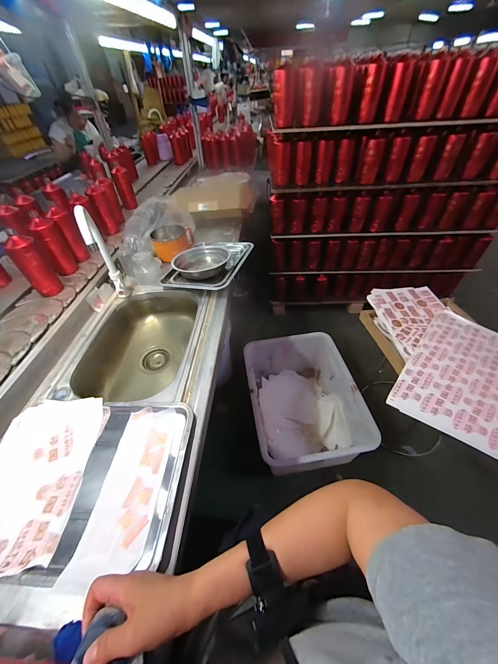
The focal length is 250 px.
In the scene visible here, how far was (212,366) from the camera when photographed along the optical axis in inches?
24.31

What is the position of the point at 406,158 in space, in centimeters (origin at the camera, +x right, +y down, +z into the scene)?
(70.7, -78.2, 113.8)

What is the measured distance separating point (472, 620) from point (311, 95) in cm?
142.8

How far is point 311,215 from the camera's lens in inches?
52.01

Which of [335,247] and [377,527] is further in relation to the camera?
[335,247]

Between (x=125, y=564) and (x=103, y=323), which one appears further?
(x=103, y=323)

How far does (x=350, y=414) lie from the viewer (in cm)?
105.3

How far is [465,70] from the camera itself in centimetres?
94.4

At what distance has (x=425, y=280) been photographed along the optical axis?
1.57m

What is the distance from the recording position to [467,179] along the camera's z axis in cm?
116.2

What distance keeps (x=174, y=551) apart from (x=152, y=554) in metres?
0.03

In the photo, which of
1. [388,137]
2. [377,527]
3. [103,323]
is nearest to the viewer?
[377,527]

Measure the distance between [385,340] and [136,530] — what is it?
93.9cm

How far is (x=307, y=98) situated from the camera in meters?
1.03

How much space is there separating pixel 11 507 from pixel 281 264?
4.880 ft

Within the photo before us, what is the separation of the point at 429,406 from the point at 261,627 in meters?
0.71

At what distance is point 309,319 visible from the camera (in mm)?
1769

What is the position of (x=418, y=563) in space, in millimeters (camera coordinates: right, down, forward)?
(136, 185, 202)

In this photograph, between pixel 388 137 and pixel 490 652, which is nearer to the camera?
pixel 490 652

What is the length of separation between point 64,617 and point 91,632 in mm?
135

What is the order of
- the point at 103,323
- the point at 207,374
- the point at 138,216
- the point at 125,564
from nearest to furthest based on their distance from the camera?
1. the point at 125,564
2. the point at 207,374
3. the point at 103,323
4. the point at 138,216

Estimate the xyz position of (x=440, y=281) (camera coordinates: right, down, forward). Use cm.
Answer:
(118.7, -31.3, 156.9)

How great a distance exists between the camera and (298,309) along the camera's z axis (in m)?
1.74
